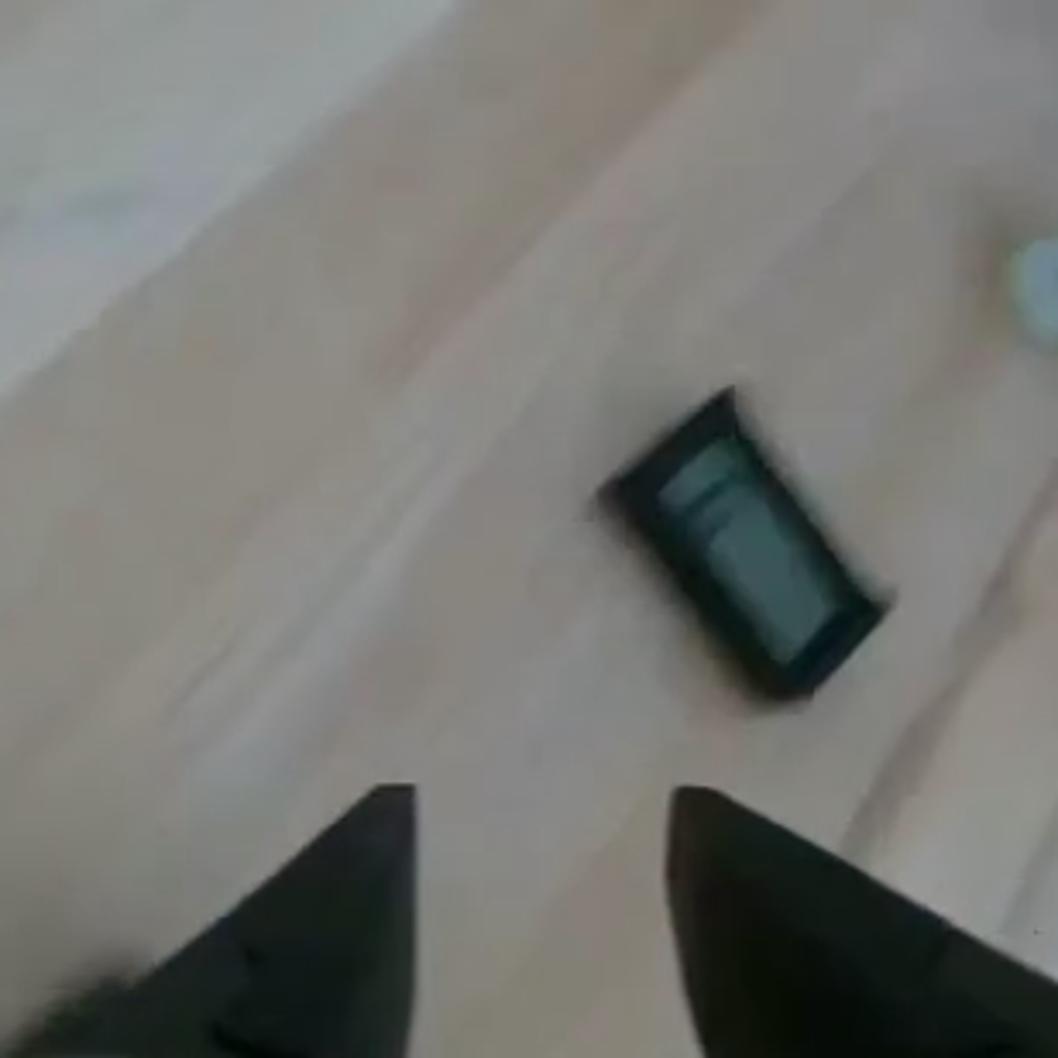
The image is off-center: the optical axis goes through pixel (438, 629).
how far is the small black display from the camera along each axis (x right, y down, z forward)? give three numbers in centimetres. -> (5.6, -2.7, 23.0)
